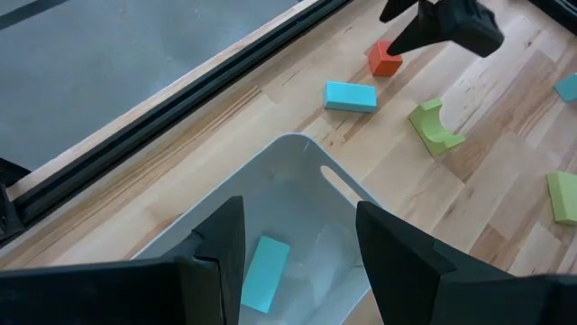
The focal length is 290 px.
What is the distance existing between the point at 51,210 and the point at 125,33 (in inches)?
54.91

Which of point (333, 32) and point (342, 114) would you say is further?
point (333, 32)

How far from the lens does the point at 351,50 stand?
0.390m

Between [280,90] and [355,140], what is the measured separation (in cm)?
10.7

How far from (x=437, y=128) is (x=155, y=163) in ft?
1.059

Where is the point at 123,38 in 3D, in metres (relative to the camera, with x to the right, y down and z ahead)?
(-0.776, -0.591, 1.349)

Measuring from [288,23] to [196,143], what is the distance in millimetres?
196

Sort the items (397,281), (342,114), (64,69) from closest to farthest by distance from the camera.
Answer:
(397,281) < (342,114) < (64,69)

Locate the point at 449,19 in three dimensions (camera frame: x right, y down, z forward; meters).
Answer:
(0.130, -0.119, 0.236)

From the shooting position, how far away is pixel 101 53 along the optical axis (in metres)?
1.303

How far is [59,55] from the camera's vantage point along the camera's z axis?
50.02 inches

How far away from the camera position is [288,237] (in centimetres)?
28.8

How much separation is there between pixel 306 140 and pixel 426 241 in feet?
0.579

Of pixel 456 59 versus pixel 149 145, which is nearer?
pixel 149 145

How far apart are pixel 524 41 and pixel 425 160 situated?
299 mm

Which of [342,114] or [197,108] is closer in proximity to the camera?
[197,108]

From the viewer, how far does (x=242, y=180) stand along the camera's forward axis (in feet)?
0.829

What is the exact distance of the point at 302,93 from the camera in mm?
353

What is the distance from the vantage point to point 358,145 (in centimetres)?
34.1

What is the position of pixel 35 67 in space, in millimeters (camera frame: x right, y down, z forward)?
(-1089, -418, 1235)

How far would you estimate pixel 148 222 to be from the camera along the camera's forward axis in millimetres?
275

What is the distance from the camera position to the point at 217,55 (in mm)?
350

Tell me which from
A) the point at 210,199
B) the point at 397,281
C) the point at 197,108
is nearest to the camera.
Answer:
the point at 397,281
